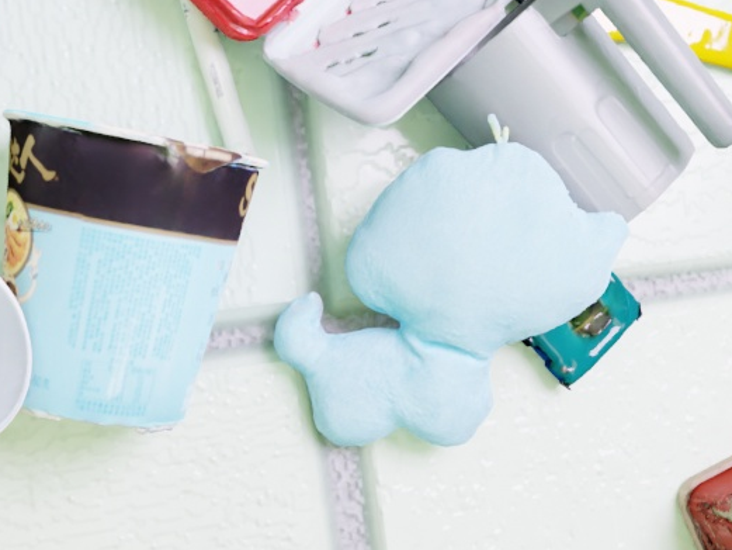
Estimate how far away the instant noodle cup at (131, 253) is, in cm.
54.3
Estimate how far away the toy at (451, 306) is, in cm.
58.0
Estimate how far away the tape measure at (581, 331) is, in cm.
62.9
